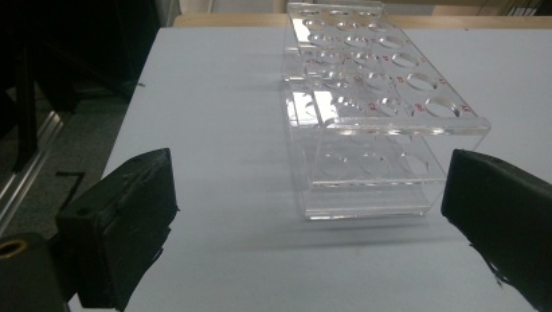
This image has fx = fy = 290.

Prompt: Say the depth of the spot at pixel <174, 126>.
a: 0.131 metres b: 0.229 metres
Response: b

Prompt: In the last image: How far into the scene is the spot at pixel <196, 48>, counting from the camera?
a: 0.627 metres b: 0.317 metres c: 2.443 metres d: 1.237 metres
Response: b

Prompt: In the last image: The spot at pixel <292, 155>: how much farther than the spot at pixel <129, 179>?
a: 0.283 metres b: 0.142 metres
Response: b

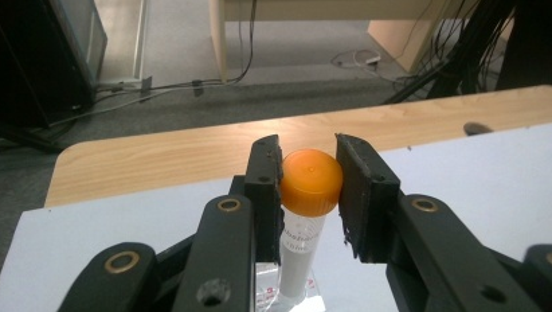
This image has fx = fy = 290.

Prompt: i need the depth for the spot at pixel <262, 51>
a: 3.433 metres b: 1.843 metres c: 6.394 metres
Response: b

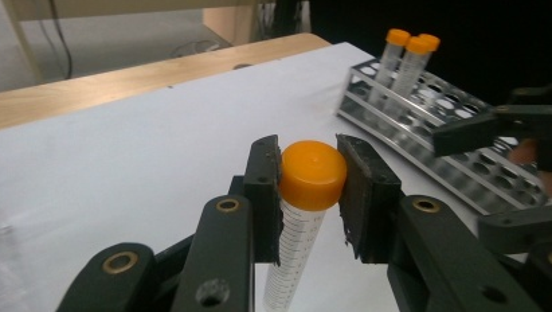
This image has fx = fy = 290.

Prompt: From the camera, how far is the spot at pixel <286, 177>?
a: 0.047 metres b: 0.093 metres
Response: b

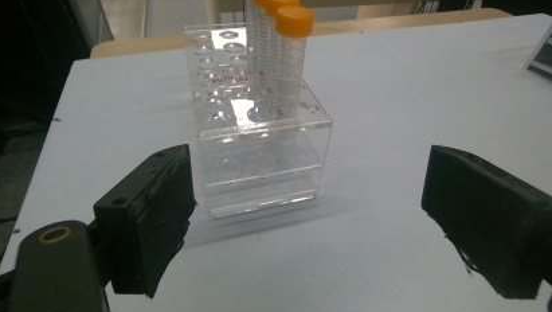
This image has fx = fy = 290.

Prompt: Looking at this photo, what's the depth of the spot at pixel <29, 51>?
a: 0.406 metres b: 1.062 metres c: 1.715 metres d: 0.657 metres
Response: b

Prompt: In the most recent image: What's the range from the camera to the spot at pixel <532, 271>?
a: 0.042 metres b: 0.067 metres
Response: b

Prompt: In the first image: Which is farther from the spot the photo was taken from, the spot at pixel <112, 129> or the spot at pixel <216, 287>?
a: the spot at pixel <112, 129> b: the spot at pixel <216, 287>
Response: a

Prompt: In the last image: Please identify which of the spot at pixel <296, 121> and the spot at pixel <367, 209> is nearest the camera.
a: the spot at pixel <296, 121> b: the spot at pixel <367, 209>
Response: a

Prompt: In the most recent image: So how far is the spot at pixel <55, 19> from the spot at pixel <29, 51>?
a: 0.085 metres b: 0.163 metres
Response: b

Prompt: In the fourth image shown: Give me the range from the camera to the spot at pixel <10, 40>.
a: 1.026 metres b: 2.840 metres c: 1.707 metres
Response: a

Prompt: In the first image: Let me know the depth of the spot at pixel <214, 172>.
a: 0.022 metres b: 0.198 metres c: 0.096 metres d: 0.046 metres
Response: b

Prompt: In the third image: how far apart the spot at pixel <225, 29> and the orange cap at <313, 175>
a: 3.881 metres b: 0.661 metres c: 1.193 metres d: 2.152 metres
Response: d

